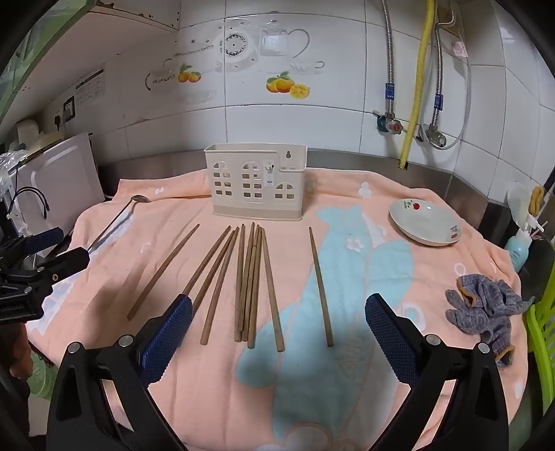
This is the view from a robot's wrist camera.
What's the distance to the spot at <290, 205> from the camera position (m)? Format: JSON

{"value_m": 0.415}

What's the z-distance of the spot at <213, 358> from the camera (m)? Format: JSON

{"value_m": 0.202}

the depth at the spot at <230, 144> (m)? Format: JSON

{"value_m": 0.413}

what is distance of the spot at <319, 88> to the camera
I need it in m. Format: JSON

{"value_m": 0.398}

At what distance from the camera does the spot at <415, 204> appear (m)? Format: JSON

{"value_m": 0.452}

